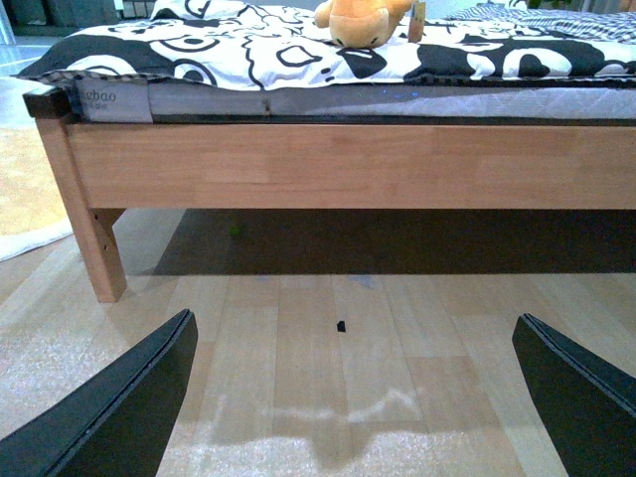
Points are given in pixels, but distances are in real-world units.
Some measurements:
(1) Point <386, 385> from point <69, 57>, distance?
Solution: 30.6 inches
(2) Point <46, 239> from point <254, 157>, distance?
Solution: 32.0 inches
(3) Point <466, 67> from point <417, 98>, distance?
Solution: 3.7 inches
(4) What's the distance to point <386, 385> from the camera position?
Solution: 27.9 inches
